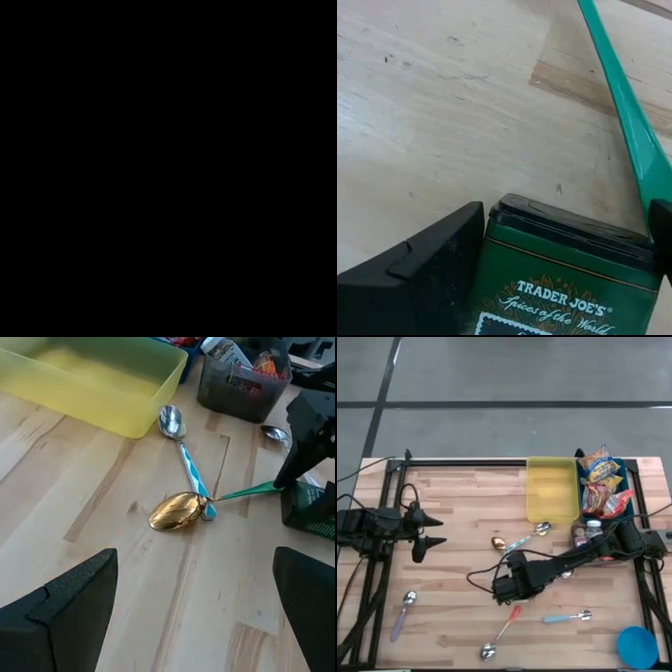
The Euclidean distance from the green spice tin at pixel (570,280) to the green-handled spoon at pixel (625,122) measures 2.4 inches.
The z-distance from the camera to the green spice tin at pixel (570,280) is 3.5 inches.
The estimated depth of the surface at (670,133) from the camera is 4.4 inches.
